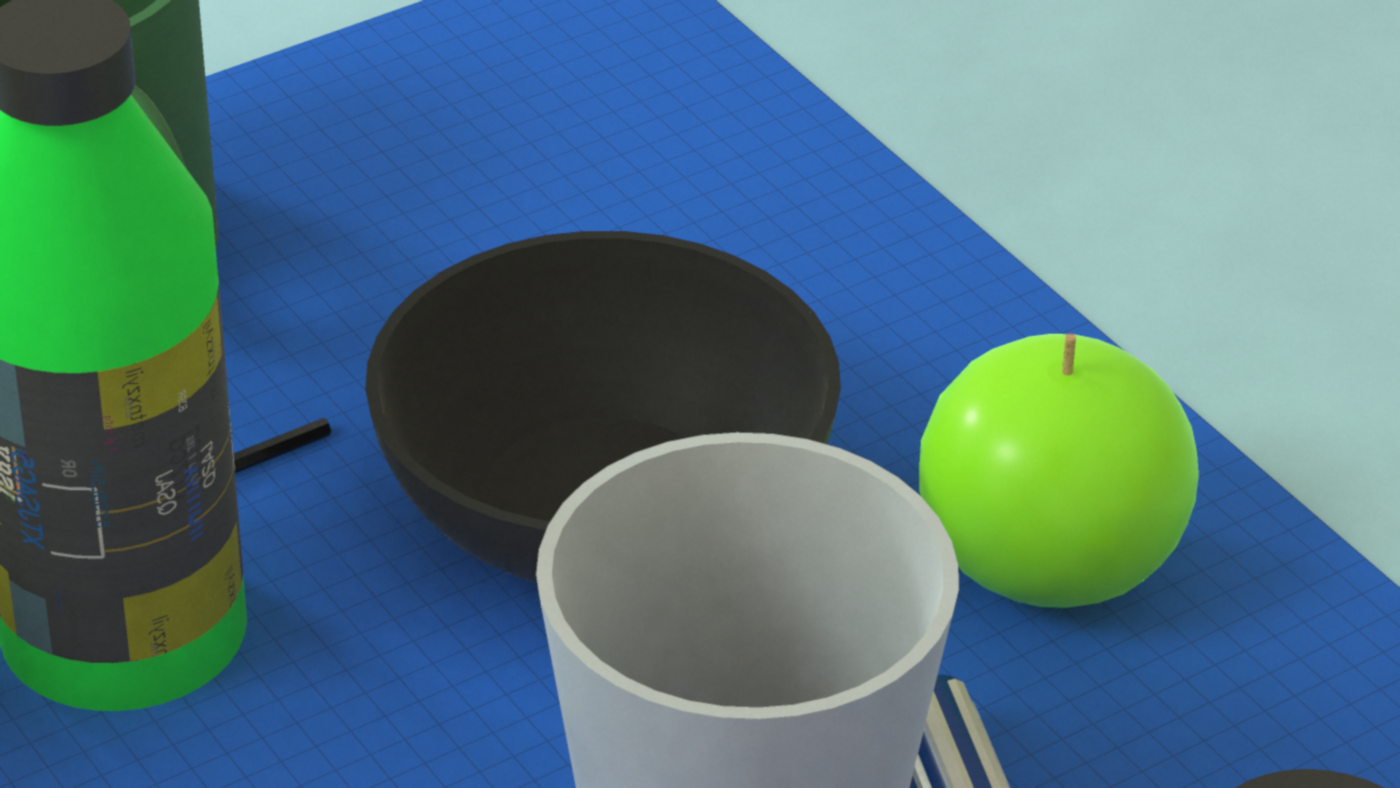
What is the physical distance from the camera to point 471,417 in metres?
0.94

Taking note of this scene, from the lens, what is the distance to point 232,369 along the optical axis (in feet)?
3.18

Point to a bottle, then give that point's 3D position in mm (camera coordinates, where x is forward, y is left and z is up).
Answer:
[107, 381], at (814, 124, 3)

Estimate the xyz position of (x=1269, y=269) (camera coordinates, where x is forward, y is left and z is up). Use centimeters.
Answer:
(100.7, -14.8, 3.2)

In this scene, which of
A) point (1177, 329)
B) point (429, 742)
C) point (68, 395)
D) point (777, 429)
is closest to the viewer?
point (68, 395)

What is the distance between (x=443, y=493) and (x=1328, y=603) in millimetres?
209

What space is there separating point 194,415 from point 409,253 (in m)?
0.18

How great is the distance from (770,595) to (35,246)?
0.17 meters

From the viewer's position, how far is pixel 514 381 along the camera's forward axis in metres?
0.94

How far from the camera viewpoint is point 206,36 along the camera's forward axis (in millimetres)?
1081

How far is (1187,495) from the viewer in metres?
0.88

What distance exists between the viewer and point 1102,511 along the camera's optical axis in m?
0.87

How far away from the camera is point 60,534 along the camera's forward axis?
84.1 cm

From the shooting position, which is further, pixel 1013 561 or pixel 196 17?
pixel 196 17

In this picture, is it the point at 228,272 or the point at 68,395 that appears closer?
the point at 68,395

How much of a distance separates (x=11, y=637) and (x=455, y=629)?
0.331 feet

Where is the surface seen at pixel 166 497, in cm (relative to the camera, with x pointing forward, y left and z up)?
(84.1, 11.5, -2.2)

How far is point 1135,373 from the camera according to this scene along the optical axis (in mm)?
884
